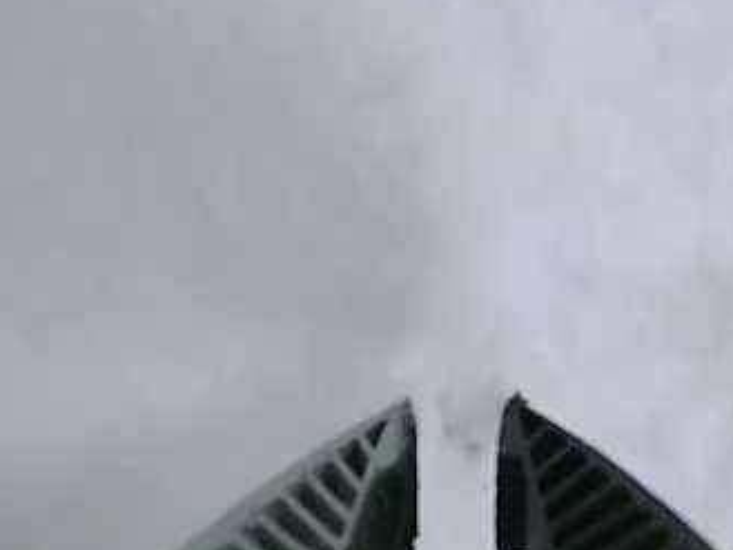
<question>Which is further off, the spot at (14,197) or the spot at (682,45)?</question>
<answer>the spot at (14,197)</answer>
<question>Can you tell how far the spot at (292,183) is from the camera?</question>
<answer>138 millimetres</answer>
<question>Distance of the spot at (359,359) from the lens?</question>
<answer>142 millimetres</answer>
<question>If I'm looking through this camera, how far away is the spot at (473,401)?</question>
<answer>140 millimetres</answer>
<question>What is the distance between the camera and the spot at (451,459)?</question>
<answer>143 millimetres</answer>
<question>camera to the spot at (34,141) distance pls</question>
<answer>144 millimetres</answer>
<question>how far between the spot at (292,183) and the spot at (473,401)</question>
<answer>39 millimetres</answer>
